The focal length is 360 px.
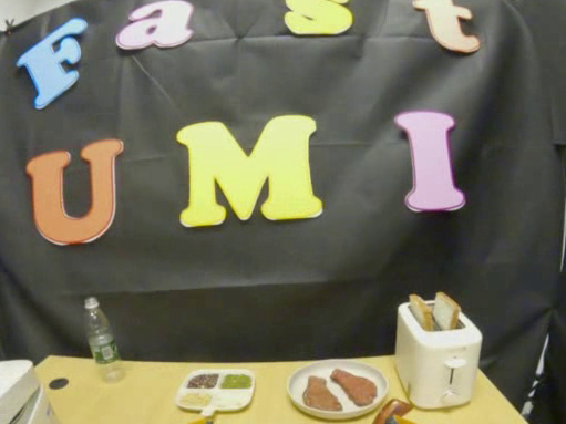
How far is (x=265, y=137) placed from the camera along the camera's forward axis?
91.4 cm

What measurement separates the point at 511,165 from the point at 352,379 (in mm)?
812

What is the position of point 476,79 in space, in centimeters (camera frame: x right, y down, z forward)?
(56.6, -50.0, 89.6)

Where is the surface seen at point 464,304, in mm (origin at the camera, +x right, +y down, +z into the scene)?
(514, 275, 871)

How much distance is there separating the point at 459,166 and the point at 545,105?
46.2cm

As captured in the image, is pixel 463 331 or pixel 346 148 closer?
pixel 463 331

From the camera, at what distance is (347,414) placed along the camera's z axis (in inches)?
20.11

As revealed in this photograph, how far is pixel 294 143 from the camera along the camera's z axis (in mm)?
914

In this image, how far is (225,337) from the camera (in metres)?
0.855

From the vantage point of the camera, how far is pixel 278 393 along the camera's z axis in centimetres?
62.2

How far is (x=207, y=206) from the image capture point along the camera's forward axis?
2.926ft

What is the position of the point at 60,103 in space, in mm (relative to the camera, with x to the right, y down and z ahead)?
(-635, -402, 838)

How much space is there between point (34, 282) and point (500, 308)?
1.364m

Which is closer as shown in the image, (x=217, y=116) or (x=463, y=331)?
(x=463, y=331)

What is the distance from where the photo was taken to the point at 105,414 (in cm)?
53.2

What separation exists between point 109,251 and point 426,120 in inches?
36.80

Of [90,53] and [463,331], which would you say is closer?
[463,331]

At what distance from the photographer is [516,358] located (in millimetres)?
870

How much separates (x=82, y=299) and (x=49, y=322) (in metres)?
0.157

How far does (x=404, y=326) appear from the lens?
0.629 metres

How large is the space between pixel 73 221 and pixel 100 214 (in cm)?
8.5
